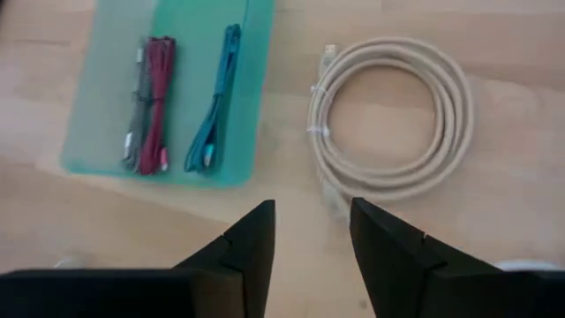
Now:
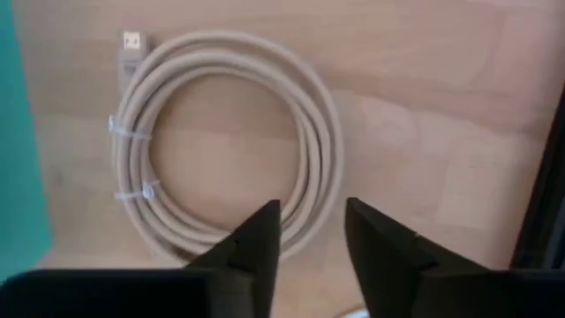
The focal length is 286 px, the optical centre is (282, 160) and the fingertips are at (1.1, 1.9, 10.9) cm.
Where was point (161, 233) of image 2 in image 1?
[329, 160]
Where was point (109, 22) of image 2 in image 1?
[318, 40]
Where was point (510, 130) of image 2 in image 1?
out of view
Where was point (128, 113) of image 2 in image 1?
[325, 80]
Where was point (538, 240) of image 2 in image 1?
out of view
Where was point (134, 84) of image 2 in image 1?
[330, 67]
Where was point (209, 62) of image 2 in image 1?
[380, 53]
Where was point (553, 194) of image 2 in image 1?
out of view
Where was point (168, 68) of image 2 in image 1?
[353, 56]
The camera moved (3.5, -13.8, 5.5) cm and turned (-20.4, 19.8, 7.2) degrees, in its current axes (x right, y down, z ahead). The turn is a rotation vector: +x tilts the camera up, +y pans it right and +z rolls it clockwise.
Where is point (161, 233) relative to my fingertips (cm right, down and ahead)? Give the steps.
In image 1: (329, 160)
Lens distortion: small
Without the rotation = (329, 160) rotated by (20.4, -19.8, -7.2) degrees = (221, 53)
Parallax in y = 53 - 233 = -180 px
Pixels from centre = 53 - 160 = -107 px
Depth = (focal length * move down - pixels from centre * move ahead) / parallax = (286 * (-13.8) - (-107) * 5.5) / (-180) = (-3946.8 - (-588.5)) / (-180) = -3358.3 / (-180) = 18.7 cm
Right of the camera = (x - centre x) * depth / focal length = (161 - 282) * 18.7 / 286 = -7.9 cm
Down from the camera = (y - centre y) * depth / focal length = (233 - 160) * 18.7 / 286 = 4.8 cm
Offset = (right, down, depth) - fingertips = (-7.9, 4.8, 18.7) - (1.1, 1.9, 10.9) = (-9.0, 2.9, 7.8) cm
Between the fingers? no
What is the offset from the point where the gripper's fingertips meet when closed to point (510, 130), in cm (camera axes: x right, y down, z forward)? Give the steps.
In image 1: out of view, so can't triangulate
Depth ~ 18.9 cm
Right of the camera ~ 15.3 cm
Down from the camera ~ -2.1 cm
Offset = (right, down, depth) - fingertips = (15.3, -2.1, 18.9) - (1.1, 1.9, 10.9) = (14.2, -4.0, 8.0) cm
Between the fingers? no
